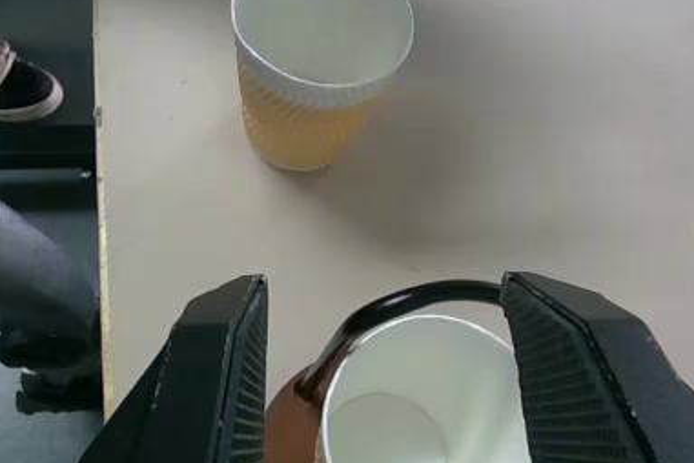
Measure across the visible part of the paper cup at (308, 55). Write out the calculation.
Physical span ≈ 6.9 cm
Endpoints: (238, 63), (410, 44)
Apparent span = √((410 - 238)² + (63 - 44)²) = 173 px
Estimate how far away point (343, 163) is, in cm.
35.9
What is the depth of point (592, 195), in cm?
37.2
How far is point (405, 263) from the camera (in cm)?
34.2
